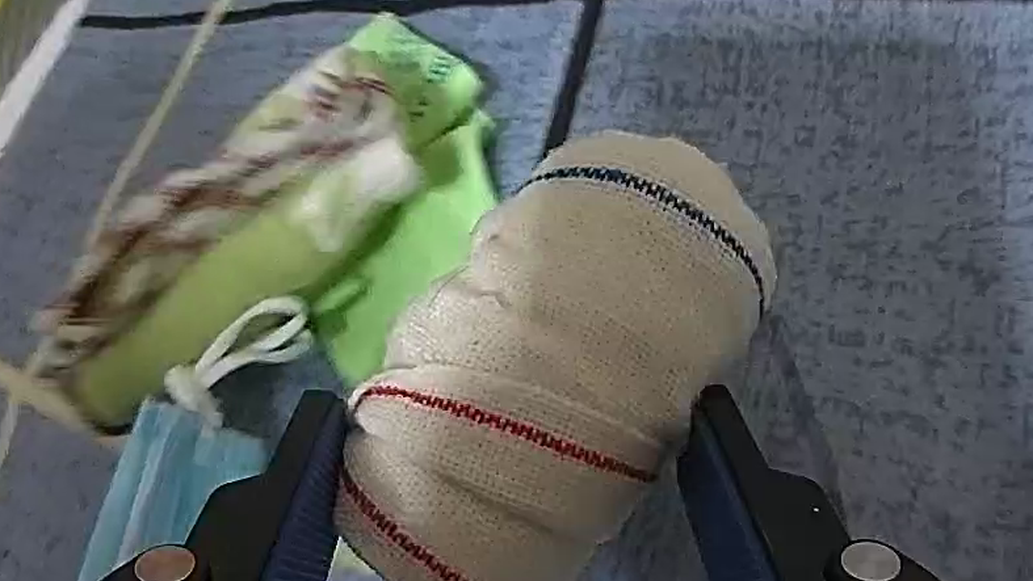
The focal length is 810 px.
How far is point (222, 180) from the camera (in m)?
0.172
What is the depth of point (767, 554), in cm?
7.8
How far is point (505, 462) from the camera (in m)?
0.100
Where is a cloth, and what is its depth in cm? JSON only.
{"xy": [528, 405], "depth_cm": 10.2}
